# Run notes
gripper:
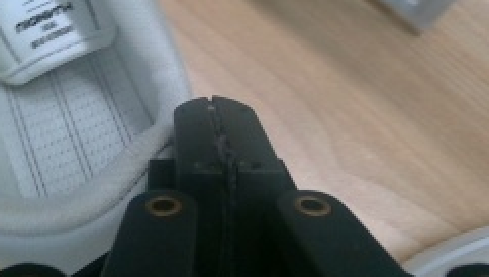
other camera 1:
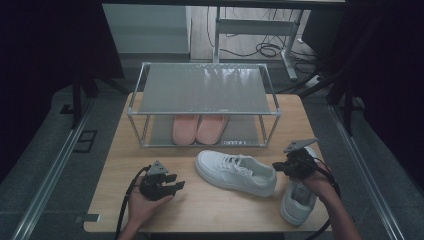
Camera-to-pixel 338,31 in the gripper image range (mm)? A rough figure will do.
220

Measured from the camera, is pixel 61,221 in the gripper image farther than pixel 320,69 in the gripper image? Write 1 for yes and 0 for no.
0

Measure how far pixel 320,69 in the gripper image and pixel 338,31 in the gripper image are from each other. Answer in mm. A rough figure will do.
23

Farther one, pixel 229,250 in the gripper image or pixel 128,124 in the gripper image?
pixel 128,124 in the gripper image

